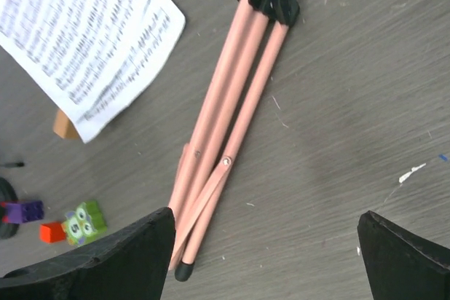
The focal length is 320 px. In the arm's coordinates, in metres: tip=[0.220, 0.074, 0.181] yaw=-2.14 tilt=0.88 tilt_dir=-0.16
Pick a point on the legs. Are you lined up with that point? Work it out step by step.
Legs: at (218, 139)
Spot straight below the gripper: (345, 183)
Gap right in the picture ≈ -0.122 m
Gap up in the picture ≈ 0.044 m
Picture right, in the arm's axes = (cos(yaw), sin(yaw)) = (cos(-2.14), sin(-2.14)) = (-0.539, -0.842)
Picture up, in the arm's axes = (-sin(yaw), cos(yaw)) = (0.842, -0.539)
Move = gap right × picture right + gap up × picture up = -0.122 × (-0.539, -0.842) + 0.044 × (0.842, -0.539) = (0.103, 0.079) m
Target = tip + move = (0.220, 0.074) + (0.103, 0.079) = (0.323, 0.153) m
Distance to move = √(0.103² + 0.079²) = 0.130 m
Lined up (within 0.02 m)? 0.130 ≥ 0.02, so no
